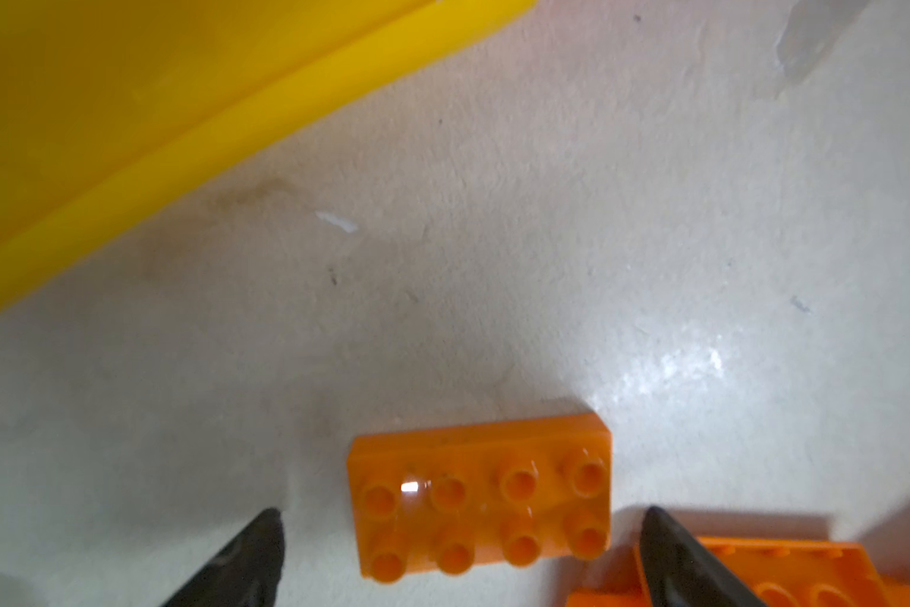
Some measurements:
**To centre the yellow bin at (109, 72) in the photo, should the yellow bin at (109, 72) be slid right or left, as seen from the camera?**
right

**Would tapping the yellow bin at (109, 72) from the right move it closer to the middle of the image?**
no

